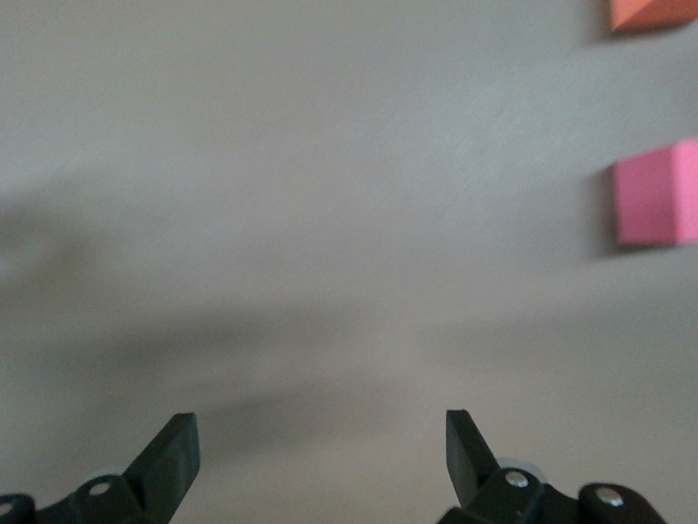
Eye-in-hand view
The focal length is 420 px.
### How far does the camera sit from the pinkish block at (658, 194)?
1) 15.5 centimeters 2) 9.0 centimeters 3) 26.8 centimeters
3

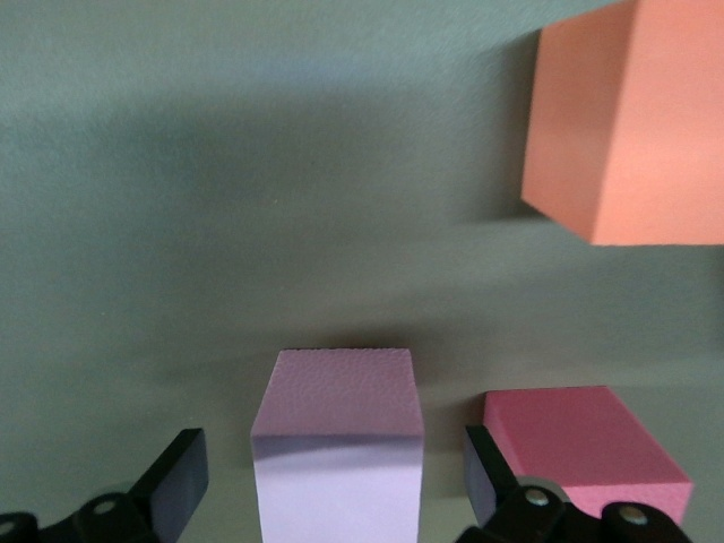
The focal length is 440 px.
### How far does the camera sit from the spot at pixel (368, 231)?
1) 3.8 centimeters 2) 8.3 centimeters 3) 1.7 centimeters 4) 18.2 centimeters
4

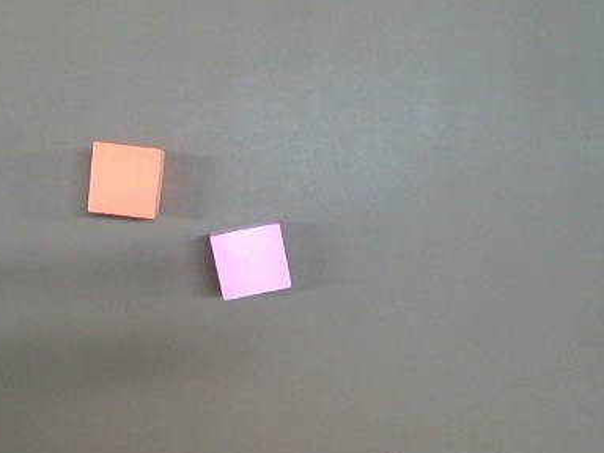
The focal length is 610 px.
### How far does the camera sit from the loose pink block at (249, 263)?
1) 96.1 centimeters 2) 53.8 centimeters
2

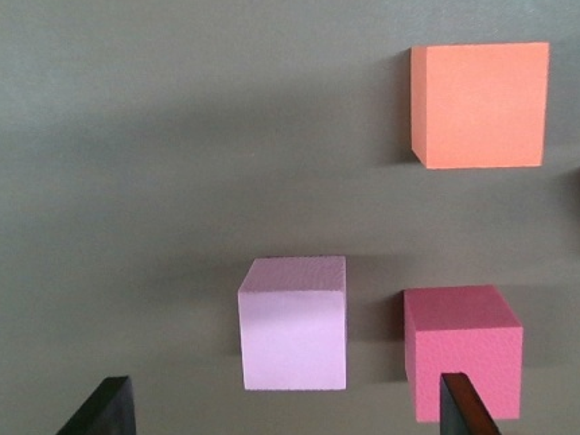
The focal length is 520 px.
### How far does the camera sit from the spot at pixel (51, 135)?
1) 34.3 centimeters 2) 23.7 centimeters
1

